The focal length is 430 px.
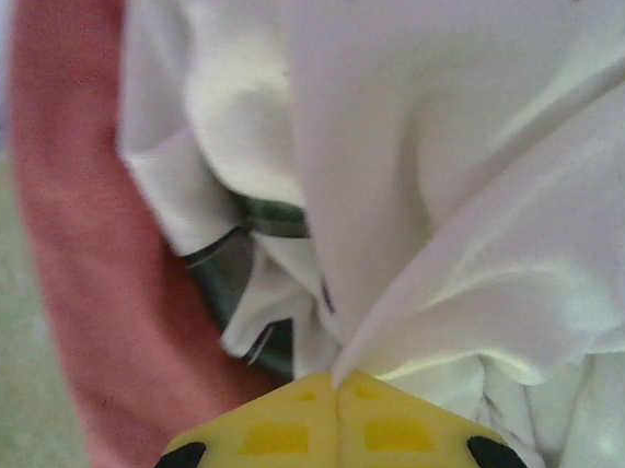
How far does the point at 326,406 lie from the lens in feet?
0.246

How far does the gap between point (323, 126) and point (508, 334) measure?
0.064 metres

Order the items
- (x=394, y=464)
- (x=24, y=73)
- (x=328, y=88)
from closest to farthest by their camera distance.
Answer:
(x=394, y=464) → (x=328, y=88) → (x=24, y=73)

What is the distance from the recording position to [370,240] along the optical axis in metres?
0.093

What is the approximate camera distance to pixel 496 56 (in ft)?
0.252

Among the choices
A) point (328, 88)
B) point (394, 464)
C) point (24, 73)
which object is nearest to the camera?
point (394, 464)

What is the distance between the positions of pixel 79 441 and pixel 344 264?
270 millimetres

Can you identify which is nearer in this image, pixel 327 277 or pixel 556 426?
pixel 327 277

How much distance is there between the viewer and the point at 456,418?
2.72 inches

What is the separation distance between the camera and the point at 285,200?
0.325 feet

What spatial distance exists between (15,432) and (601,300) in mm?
361

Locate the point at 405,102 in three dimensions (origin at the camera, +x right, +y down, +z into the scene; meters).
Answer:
(0.018, -0.026, 0.083)

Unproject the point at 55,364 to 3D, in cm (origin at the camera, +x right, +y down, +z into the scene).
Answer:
(-16.5, 8.4, 27.9)

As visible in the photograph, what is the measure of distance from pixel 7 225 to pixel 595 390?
1.082ft

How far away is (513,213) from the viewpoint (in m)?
0.086

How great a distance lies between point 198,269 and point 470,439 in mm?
71

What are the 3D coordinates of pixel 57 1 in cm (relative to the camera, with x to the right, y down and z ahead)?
(-6.2, -5.7, 10.4)

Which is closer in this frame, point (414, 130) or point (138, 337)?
point (414, 130)

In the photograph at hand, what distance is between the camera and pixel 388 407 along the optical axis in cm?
7.4

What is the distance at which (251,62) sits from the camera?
0.083m

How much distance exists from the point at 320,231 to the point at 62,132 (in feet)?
0.227

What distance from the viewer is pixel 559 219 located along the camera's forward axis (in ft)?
0.289

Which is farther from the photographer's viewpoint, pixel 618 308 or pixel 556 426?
pixel 556 426
